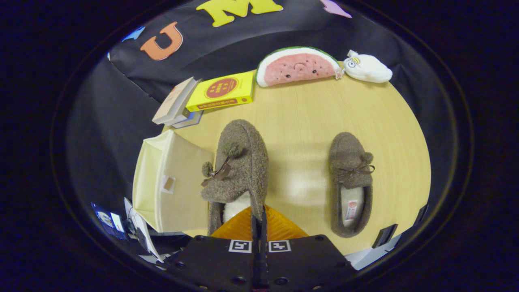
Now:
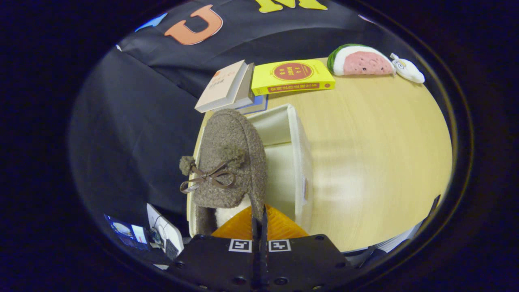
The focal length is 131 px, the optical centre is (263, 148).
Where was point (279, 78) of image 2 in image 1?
[207, 96]
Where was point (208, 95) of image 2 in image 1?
[160, 110]
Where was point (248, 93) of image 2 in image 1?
[183, 110]
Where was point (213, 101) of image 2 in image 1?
[161, 116]
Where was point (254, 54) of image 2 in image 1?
[208, 67]
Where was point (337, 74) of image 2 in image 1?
[262, 85]
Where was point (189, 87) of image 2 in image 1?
[159, 96]
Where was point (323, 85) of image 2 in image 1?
[241, 100]
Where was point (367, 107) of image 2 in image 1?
[279, 118]
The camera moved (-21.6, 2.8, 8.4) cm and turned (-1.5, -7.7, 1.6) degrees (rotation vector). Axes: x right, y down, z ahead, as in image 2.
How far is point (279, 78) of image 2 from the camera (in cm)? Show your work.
Same point in image 1: (207, 96)
Lens distortion: too large to triangulate
Depth ≈ 36.7 cm
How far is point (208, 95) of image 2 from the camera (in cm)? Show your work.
Same point in image 1: (160, 110)
Lens distortion: too large to triangulate
Depth ≈ 42.3 cm
